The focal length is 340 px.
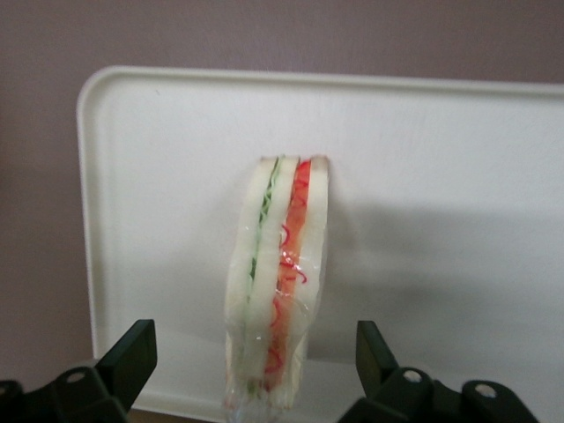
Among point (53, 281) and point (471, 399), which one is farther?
point (53, 281)

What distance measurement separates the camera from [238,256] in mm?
171

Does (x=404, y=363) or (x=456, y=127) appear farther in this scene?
(x=404, y=363)

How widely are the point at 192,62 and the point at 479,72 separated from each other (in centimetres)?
18.4

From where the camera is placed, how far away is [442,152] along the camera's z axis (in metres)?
0.221

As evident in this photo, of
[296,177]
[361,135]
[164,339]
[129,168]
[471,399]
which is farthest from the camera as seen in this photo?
[164,339]

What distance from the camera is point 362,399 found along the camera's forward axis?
0.088 metres

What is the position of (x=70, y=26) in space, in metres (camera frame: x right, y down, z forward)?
(-0.150, -0.132, 0.238)

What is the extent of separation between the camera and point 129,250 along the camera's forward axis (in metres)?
0.267

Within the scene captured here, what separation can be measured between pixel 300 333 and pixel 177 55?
196 millimetres

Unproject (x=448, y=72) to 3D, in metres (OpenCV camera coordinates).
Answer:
(0.102, -0.089, 0.210)

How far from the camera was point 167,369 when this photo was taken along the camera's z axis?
28.4 cm

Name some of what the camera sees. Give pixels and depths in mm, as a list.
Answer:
- sandwich (277, 283): 163 mm

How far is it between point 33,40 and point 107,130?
0.082 m

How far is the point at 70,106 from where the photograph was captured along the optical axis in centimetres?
25.0

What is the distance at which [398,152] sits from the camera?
0.224 metres

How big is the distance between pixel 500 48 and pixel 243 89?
160 millimetres

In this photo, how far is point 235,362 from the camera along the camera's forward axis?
165 mm
